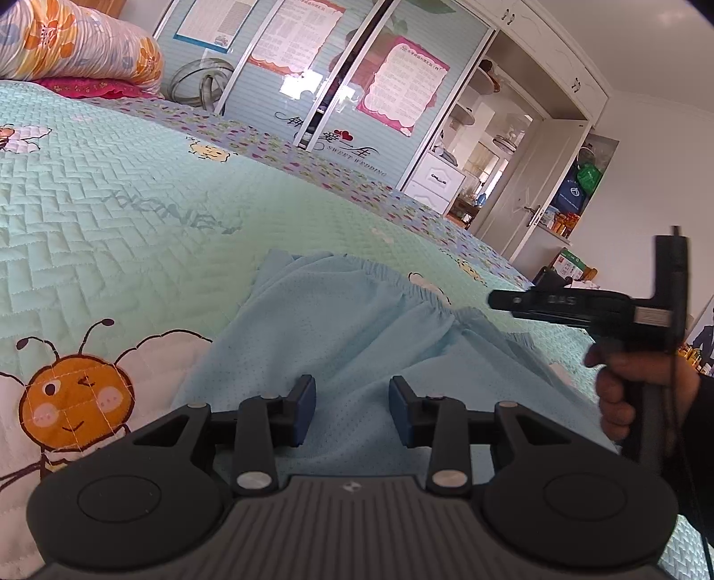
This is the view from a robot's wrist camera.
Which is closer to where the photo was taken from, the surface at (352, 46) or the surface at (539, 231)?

the surface at (352, 46)

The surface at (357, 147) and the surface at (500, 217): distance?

156 cm

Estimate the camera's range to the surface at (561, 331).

70 cm

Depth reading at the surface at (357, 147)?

203 cm

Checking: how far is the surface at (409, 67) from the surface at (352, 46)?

40 cm

